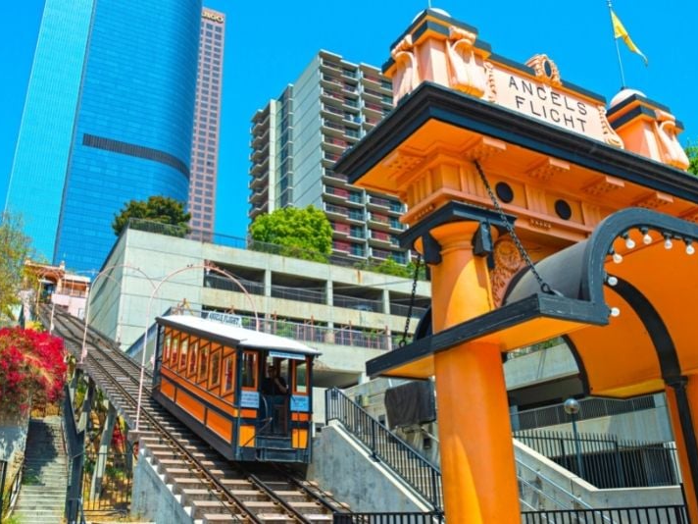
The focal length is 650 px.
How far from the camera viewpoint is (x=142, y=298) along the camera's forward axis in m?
45.7

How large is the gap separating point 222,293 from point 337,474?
1273 inches

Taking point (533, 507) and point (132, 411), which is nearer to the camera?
point (533, 507)

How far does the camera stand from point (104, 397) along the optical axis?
2633 centimetres

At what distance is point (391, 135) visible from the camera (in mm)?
7573

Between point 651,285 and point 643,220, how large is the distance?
6.91ft

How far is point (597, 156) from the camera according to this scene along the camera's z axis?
322 inches

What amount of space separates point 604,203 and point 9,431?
52.0 feet

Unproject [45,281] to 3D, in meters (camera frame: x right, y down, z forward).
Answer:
(-31.42, 1.98, 67.24)

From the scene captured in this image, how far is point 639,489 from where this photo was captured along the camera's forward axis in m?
12.1

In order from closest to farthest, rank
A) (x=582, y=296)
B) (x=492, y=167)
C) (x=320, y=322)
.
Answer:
(x=582, y=296), (x=492, y=167), (x=320, y=322)

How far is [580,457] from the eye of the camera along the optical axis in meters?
15.4

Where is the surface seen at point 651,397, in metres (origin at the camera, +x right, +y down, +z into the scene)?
(8.95, 4.02, 19.17)

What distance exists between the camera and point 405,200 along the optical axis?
823 cm

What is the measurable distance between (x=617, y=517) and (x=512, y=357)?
1337cm

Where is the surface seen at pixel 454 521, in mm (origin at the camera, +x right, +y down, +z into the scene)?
(1049, 2581, 6455)

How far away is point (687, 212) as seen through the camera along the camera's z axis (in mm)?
9422

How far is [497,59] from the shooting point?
8.45 meters

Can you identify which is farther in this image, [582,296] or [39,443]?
[39,443]

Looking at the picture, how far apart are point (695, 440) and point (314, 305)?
134 feet

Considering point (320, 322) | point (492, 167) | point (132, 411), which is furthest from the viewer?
point (320, 322)

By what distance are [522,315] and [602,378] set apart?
5.03 meters
